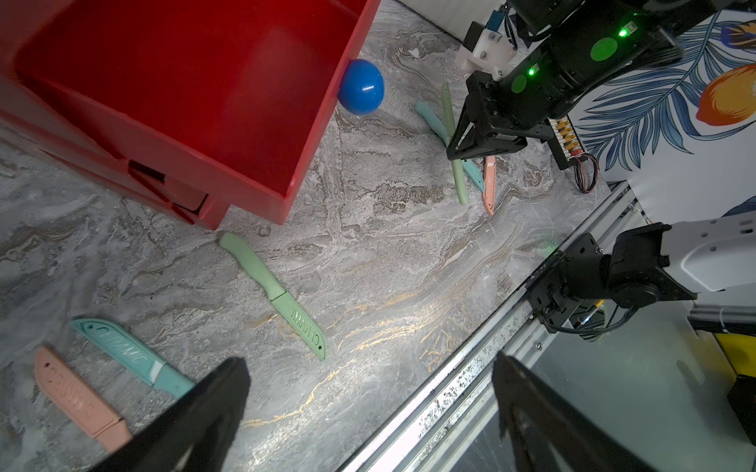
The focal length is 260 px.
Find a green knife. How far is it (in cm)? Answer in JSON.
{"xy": [234, 244], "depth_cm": 28.5}
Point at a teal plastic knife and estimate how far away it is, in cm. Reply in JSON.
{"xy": [111, 338], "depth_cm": 23.8}
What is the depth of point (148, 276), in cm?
26.0
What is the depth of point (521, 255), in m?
0.43
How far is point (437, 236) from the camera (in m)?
0.38
